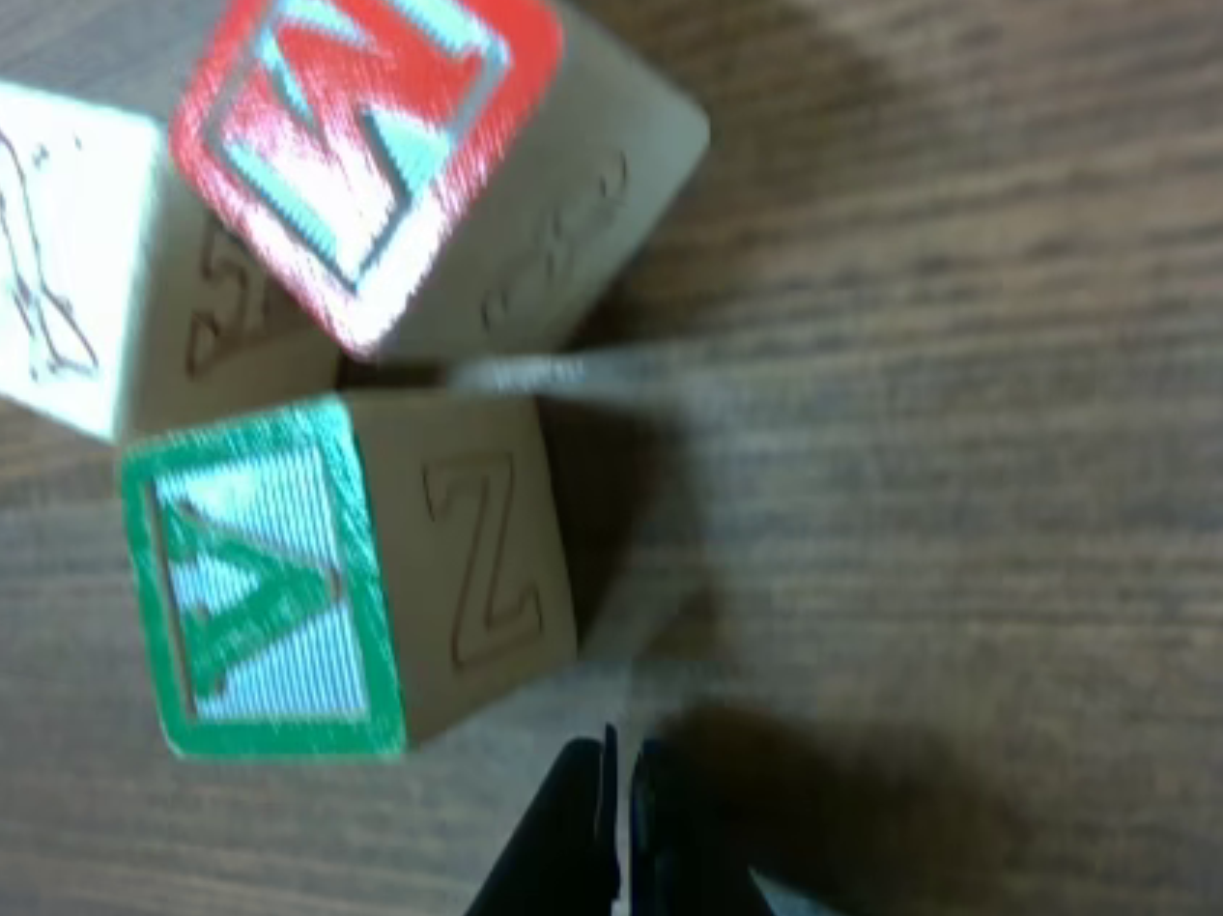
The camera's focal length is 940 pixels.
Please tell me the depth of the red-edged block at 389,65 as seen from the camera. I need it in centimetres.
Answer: About 7.0 cm from the camera.
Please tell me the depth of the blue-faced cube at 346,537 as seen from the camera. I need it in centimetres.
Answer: About 7.5 cm from the camera.
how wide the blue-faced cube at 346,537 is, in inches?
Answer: It measures about 1.6 in.
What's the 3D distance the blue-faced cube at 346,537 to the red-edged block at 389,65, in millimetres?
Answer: Roughly 37 mm in a straight line.
